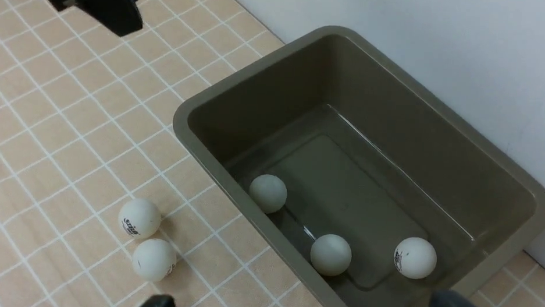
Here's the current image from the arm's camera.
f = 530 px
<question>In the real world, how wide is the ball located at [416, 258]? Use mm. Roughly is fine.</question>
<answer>39</answer>
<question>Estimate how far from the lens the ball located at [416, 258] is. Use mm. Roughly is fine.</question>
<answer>492</answer>
